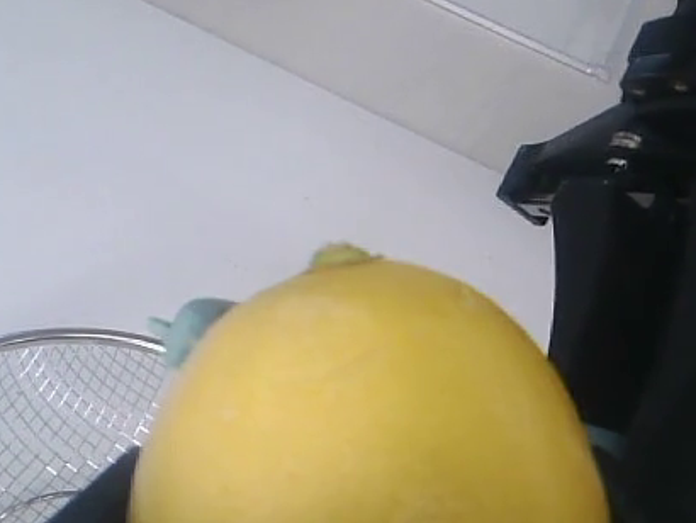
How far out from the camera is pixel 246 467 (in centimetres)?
8.2

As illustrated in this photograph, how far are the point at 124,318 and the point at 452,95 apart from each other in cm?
46.4

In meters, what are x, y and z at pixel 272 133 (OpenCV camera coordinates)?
(-0.063, -0.106, 0.697)

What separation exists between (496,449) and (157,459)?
3.7cm

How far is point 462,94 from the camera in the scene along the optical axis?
2.773ft

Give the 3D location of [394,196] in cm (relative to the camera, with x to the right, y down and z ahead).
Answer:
(3.7, -5.2, 66.9)

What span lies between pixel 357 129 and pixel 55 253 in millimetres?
313

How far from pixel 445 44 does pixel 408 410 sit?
35.40 inches

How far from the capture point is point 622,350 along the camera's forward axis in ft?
0.553

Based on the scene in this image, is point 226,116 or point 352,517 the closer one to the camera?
point 352,517

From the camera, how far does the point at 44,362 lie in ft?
1.244

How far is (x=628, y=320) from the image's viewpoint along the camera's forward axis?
6.64 inches

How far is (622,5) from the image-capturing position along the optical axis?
1.218m

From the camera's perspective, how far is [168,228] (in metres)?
0.563

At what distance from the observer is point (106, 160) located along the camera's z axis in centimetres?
60.7

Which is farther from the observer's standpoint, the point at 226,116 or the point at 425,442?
the point at 226,116

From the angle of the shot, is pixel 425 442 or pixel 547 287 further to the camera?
pixel 547 287
